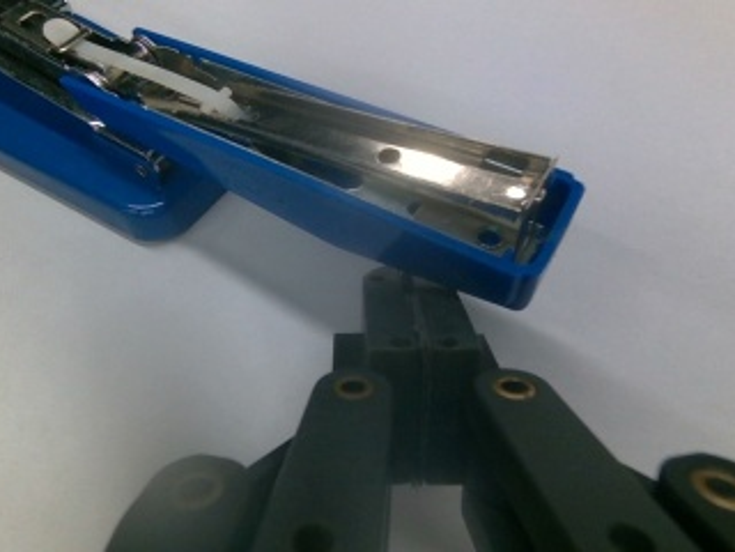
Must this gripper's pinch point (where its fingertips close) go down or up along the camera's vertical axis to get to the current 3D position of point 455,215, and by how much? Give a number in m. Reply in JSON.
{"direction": "up", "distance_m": 0.017}

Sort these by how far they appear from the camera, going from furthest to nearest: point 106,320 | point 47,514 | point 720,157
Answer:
1. point 720,157
2. point 106,320
3. point 47,514

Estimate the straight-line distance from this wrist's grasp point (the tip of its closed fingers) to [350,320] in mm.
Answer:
12

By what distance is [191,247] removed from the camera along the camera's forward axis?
0.126m

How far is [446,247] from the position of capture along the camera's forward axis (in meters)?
0.086

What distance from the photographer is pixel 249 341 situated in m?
0.113

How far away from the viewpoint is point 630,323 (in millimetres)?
118

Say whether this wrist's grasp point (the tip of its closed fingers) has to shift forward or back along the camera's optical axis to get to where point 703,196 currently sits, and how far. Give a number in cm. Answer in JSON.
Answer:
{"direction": "forward", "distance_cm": 2.7}

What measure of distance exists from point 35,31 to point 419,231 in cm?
11.2

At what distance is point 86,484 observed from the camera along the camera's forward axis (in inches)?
3.79

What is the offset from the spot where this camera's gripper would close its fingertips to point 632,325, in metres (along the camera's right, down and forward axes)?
(0.056, 0.005, 0.005)

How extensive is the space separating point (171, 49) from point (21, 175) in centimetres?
5.7

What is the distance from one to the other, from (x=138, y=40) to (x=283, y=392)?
9.1cm

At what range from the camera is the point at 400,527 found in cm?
8.6

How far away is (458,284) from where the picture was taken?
0.079 m

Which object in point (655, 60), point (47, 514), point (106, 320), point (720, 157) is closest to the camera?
point (47, 514)

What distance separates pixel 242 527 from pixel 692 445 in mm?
96

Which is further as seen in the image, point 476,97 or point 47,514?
point 476,97

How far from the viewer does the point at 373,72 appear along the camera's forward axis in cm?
16.5

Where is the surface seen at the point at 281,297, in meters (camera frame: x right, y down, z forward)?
(-0.021, 0.005, 0.119)

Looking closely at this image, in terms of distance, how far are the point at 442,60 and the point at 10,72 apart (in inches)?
4.99

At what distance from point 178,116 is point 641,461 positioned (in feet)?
0.395

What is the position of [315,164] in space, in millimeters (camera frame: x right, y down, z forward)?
(-10, -22, 98)

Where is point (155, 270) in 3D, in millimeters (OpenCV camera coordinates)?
(-53, -1, 122)

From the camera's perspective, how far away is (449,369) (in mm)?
74

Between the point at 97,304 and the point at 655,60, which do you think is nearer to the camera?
the point at 97,304

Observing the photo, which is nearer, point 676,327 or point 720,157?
point 676,327
